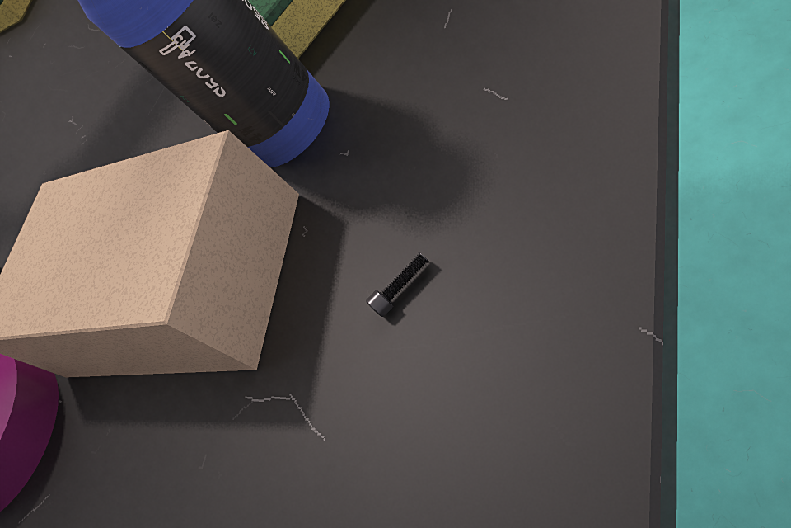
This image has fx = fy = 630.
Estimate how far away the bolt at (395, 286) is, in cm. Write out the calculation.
True span ≈ 2.3 cm
Edge pixels: (373, 309), (425, 257)
Apparent span = √((425 - 373)² + (309 - 257)²) = 74 px
Depth = focal length × true span / apparent span = 630 × 2.3 / 74 = 19.6 cm
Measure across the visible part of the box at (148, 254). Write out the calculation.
True span ≈ 8.2 cm
Edge pixels: (144, 154), (153, 373)
Apparent span = √((153 - 144)² + (373 - 154)²) = 219 px
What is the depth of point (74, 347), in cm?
22.5
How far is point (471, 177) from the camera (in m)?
0.212
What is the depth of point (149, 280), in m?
0.200
